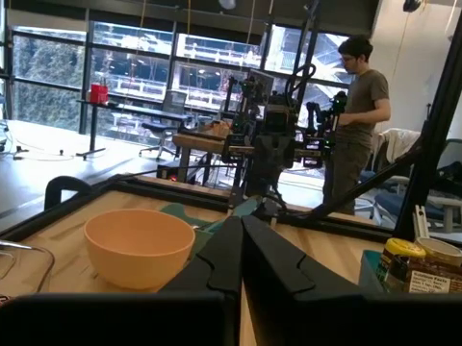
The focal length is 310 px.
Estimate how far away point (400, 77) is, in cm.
385.7
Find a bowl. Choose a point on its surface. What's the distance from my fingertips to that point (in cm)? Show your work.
Where the fingertips would meet: at (244, 230), depth ~ 11.0 cm
Bowl: at (140, 240), depth ~ 48.8 cm
Ahead = object depth - fingertip depth = 48.8 - 11.0 = 37.8 cm
Right of the fingertips ~ -12.8 cm
Down from the fingertips ~ 8.2 cm
Total distance = sqrt(ahead**2 + right**2 + down**2) = sqrt(37.8**2 + (-12.8)**2 + 8.2**2) = 40.7 cm
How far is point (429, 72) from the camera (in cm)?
377.5
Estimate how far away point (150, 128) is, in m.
4.501
